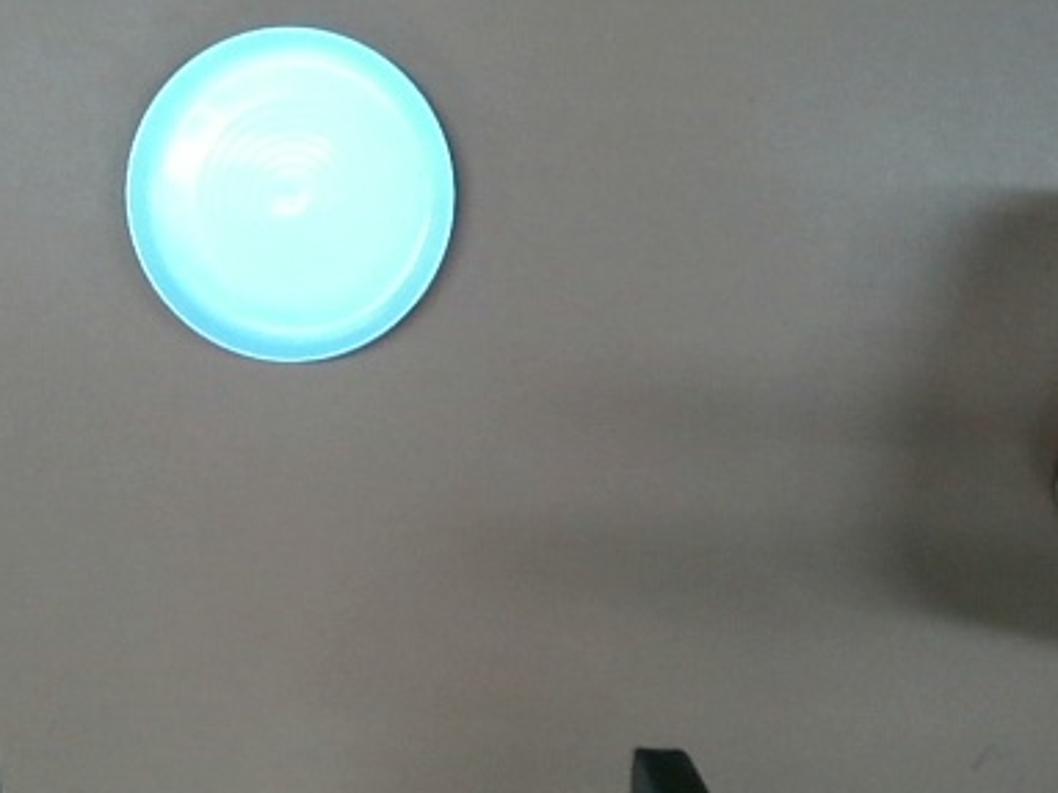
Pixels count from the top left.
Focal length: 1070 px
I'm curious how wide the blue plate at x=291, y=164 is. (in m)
About 0.184 metres
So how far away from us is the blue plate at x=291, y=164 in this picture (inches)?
About 23.9 inches
